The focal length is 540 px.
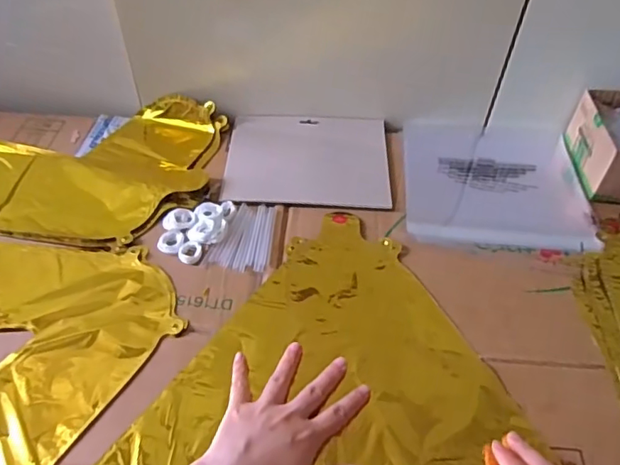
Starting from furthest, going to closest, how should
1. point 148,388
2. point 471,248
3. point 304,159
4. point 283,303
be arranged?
point 304,159, point 471,248, point 283,303, point 148,388

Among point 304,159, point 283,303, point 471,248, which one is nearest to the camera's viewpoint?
point 283,303

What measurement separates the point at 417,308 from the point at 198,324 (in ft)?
0.695

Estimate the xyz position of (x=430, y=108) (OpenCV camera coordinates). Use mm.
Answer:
(154, -160, 717)

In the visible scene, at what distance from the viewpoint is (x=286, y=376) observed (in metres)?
0.467

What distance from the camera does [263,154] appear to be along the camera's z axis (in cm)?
68.6

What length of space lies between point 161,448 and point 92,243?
24.6 cm

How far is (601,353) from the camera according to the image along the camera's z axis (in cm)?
50.7

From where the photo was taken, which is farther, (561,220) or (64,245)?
(561,220)

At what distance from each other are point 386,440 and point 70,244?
0.380 meters

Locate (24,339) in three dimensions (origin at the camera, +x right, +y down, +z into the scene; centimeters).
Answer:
(-26.9, 10.1, 49.4)

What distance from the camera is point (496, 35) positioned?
647mm

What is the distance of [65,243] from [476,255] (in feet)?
1.445

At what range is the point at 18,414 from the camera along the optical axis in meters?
0.443

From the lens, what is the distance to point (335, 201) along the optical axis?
24.99 inches

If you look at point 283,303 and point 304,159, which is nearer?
point 283,303

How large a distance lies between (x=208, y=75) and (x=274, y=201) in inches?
7.90

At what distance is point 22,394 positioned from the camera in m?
0.457

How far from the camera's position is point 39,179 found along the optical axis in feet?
2.079

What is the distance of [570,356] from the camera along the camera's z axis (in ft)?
1.644

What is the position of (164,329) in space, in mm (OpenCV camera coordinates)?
(-138, 92, 505)

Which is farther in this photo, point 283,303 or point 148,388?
point 283,303

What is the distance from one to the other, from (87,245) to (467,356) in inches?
15.86
